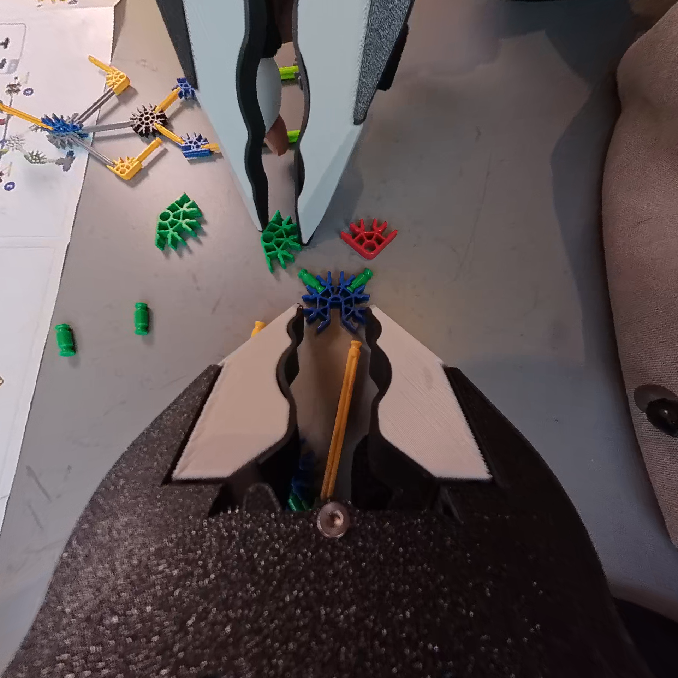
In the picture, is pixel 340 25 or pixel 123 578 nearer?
pixel 123 578

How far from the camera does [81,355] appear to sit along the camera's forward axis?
0.511 ft

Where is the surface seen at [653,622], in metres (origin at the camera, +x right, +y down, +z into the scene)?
(0.133, 0.120, 0.120)

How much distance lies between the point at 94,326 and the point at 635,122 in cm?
33.0

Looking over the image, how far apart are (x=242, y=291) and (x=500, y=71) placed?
0.235 meters

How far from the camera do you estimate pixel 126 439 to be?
0.146 m

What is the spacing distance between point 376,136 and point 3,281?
0.243 m

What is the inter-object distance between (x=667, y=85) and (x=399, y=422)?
22.6 centimetres

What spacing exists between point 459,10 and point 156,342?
0.317 meters

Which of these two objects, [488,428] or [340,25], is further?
[340,25]

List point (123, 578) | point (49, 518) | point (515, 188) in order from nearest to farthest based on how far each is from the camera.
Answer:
point (123, 578) → point (49, 518) → point (515, 188)

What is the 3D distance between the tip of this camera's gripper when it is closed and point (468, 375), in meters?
0.077

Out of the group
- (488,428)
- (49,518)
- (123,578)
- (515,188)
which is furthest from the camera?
(515,188)

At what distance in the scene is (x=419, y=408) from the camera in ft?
0.262

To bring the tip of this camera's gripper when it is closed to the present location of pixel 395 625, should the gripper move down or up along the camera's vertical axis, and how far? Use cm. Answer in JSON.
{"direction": "down", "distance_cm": 5.5}

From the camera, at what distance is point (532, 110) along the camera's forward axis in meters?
0.191

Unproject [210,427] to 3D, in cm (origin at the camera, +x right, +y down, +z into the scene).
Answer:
(-3.3, 2.3, 7.4)

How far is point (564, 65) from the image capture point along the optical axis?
0.200m

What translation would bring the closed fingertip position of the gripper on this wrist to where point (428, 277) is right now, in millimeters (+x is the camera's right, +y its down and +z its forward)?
(52, -22, 13)

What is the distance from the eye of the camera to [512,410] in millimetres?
148

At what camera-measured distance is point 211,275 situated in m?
0.167

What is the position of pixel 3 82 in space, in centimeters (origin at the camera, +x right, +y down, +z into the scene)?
(-23.6, -18.0, 20.0)

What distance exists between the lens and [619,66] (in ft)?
0.612

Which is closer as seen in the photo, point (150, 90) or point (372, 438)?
point (372, 438)

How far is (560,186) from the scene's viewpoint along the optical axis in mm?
178

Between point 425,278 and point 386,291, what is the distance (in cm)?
2.5

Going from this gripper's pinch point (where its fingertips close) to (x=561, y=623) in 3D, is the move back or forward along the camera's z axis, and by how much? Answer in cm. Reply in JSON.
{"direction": "back", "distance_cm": 11.2}
